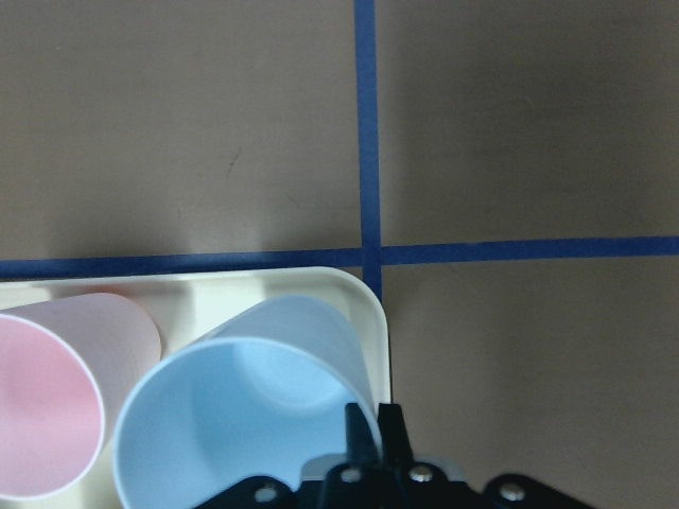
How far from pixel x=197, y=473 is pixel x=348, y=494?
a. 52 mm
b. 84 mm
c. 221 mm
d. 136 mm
b. 84 mm
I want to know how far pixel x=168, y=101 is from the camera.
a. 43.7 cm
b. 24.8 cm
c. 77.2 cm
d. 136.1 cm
b. 24.8 cm
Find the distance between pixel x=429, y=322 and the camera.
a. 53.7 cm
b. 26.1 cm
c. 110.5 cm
b. 26.1 cm
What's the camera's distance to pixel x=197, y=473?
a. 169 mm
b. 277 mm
a. 169 mm
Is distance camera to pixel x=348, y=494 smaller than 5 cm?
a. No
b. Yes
a. No
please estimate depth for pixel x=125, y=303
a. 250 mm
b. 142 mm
a. 250 mm
